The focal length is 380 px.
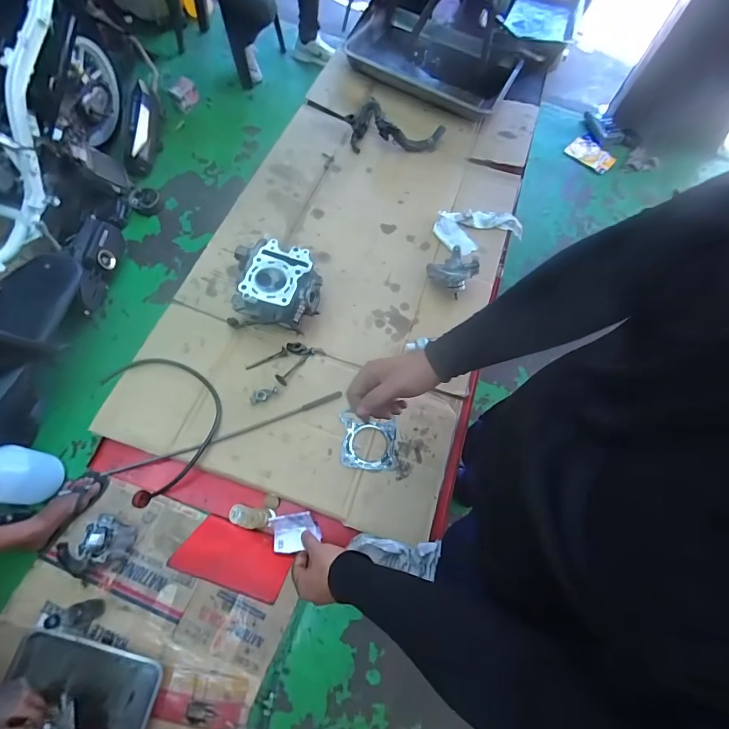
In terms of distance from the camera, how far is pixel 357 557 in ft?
1.74

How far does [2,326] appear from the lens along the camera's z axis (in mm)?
1163

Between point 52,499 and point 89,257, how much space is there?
812 mm

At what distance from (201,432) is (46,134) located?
54.44 inches

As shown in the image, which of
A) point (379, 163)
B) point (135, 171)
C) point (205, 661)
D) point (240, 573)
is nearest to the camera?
point (240, 573)

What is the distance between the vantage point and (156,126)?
67.29 inches

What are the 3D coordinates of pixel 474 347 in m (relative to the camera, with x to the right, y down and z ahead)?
(0.139, -0.022, 0.485)

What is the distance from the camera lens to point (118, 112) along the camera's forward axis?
164.2 cm

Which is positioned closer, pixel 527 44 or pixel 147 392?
pixel 147 392

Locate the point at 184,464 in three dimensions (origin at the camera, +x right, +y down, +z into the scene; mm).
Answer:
(-300, 166, 647)

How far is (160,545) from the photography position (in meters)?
1.20

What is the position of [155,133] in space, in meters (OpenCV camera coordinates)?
(-0.916, -1.016, 1.691)

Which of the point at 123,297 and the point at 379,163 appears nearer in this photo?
the point at 379,163

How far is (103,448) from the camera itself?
649 mm

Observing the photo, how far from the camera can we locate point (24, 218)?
55.22 inches

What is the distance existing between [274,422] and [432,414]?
0.29 m

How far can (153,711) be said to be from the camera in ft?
3.39

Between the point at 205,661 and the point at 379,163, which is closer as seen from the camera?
the point at 379,163

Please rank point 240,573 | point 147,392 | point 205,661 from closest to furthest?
point 240,573 → point 147,392 → point 205,661

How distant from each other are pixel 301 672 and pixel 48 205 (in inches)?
70.44

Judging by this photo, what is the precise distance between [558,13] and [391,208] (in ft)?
3.56

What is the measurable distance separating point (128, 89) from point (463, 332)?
1954mm

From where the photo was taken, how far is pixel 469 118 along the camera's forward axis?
1.02 meters
